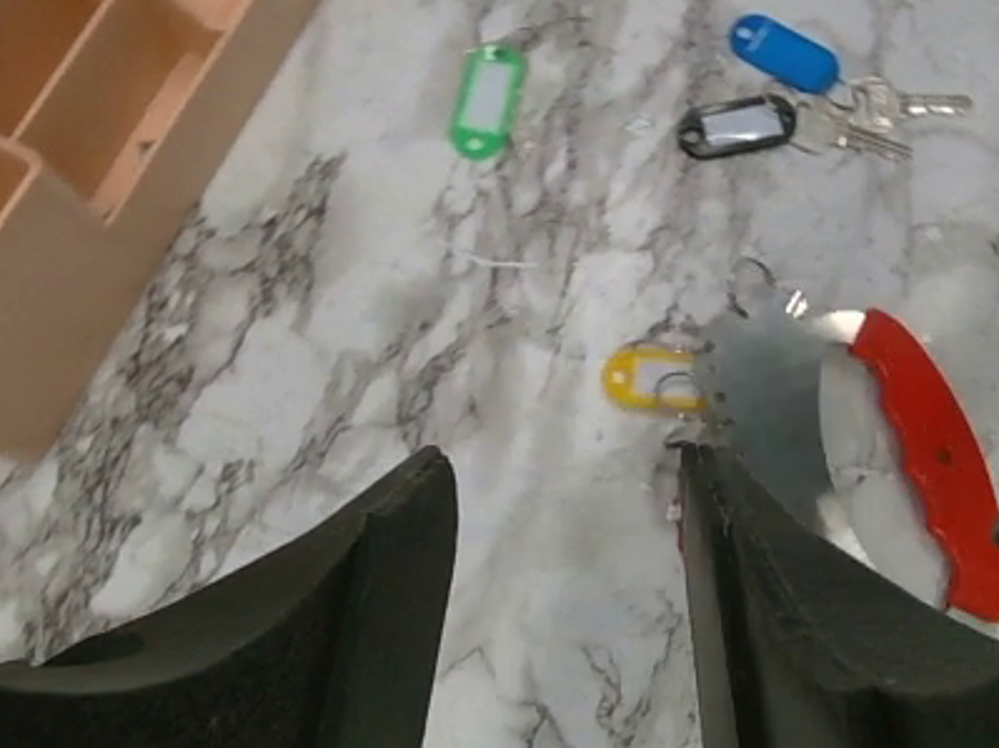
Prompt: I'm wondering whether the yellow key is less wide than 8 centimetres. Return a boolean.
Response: true

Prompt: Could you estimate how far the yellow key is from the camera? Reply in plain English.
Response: The z-distance from the camera to the yellow key is 36.2 centimetres.

